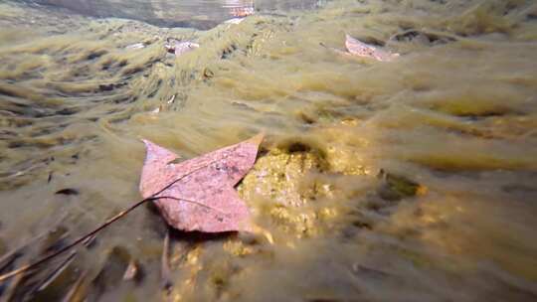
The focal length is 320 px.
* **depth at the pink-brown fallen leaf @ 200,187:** 7.4 inches
